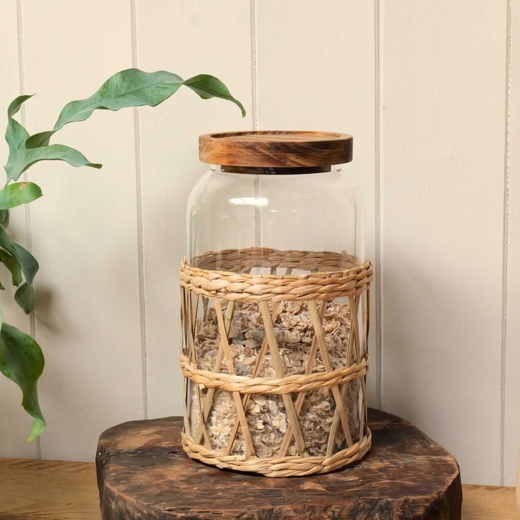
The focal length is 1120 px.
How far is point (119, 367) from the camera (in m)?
1.038
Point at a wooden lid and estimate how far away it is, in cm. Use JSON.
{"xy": [275, 148], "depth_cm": 81.6}
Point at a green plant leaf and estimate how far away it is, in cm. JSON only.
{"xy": [133, 96], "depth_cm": 84.8}
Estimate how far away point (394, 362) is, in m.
1.003
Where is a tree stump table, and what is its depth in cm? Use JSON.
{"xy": [234, 494], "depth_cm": 83.4}
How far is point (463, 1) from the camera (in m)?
0.944
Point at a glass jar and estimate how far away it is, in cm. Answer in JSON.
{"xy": [274, 304], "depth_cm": 84.4}
